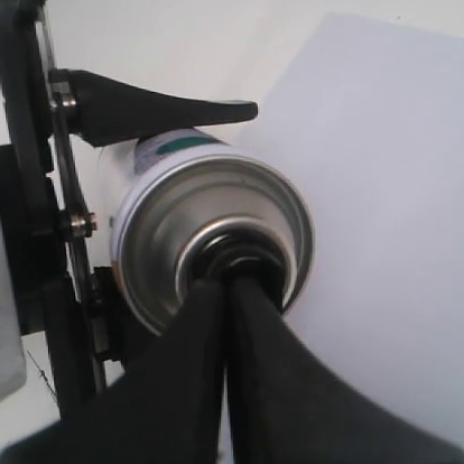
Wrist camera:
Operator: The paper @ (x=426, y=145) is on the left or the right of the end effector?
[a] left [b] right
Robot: b
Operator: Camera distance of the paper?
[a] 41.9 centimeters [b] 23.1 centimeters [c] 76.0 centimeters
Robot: b
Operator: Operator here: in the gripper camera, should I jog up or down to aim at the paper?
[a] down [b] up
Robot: b
